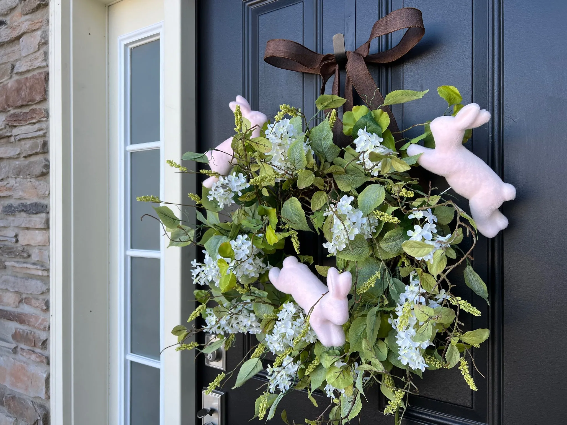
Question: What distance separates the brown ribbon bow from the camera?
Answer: Around 0.815 meters.

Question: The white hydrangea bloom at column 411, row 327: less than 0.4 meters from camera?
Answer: No.

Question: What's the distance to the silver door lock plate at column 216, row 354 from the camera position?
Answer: Around 1.072 meters.

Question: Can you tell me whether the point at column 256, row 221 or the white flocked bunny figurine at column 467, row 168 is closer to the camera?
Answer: The white flocked bunny figurine at column 467, row 168.

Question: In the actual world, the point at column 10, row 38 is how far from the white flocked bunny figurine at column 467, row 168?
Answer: Around 1.215 meters.

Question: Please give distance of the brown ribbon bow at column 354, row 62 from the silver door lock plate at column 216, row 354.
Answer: Around 0.683 meters.

